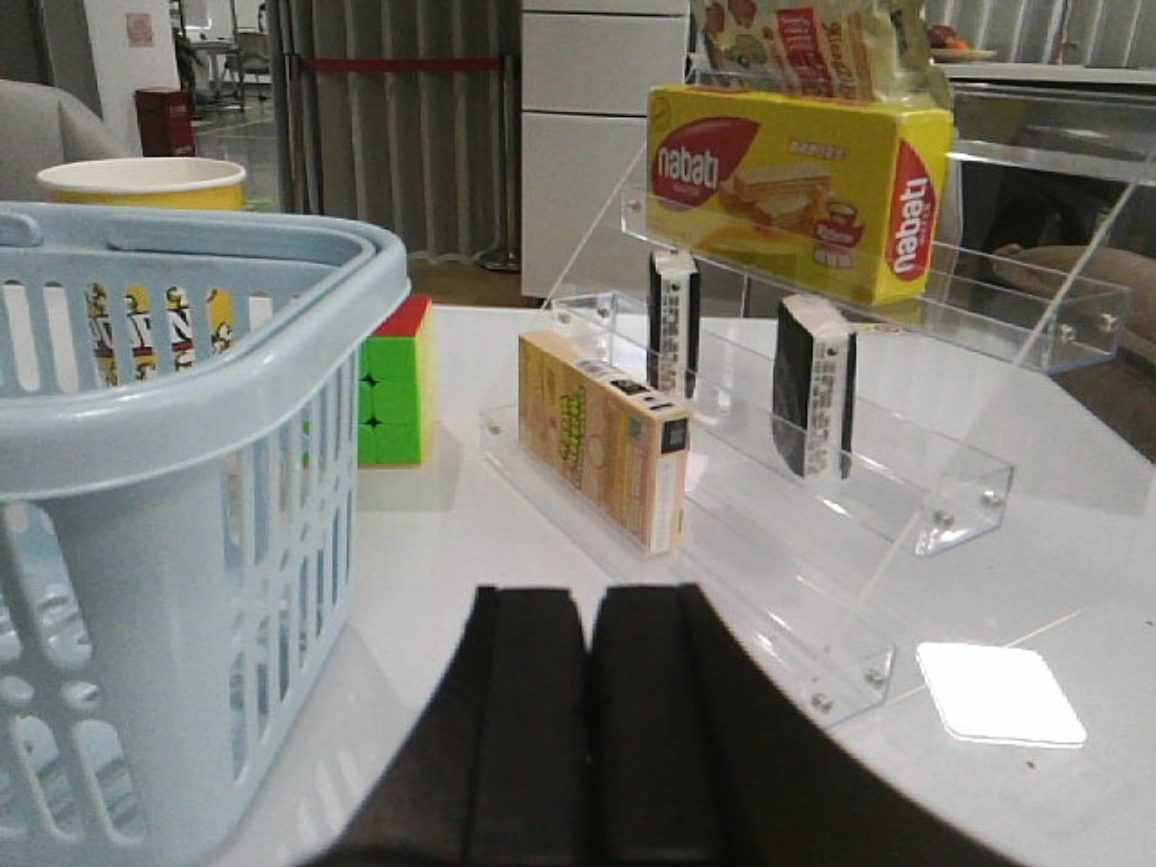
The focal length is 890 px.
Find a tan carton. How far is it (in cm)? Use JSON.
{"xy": [604, 434], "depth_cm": 49.4}
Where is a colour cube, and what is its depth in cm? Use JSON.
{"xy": [400, 380], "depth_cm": 55.4}
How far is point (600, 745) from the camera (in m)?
0.086
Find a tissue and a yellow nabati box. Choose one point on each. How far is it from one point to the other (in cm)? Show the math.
Tissue: pixel (817, 387), depth ≈ 39.5 cm
Yellow nabati box: pixel (793, 172), depth ≈ 45.9 cm
Offset across the image ≈ 11.2 cm
Depth offset = 45.9 - 39.5 = 6.4 cm
Total distance = √(offset across the image² + depth offset²) = √(11.2² + 6.4²) = 12.9 cm
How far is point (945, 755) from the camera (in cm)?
36.4
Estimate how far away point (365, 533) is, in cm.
50.6
